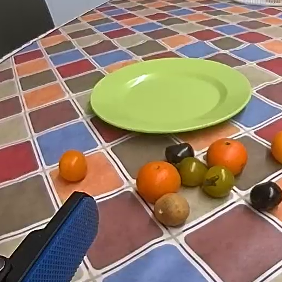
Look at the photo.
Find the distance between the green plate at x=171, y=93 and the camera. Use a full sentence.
From where the picture was taken, the green plate at x=171, y=93 is about 47.4 cm away.
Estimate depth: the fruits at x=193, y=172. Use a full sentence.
Seen from the camera, the fruits at x=193, y=172 lie at a depth of 30.7 cm.
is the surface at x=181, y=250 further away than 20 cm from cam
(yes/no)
Yes
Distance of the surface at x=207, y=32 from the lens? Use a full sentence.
The depth of the surface at x=207, y=32 is 71.9 cm.
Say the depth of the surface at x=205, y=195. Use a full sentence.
The surface at x=205, y=195 appears at a camera distance of 30.6 cm.
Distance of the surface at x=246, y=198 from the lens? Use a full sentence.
The camera depth at the surface at x=246, y=198 is 29.3 cm.
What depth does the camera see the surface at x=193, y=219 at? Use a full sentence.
The range from the camera to the surface at x=193, y=219 is 28.3 cm.
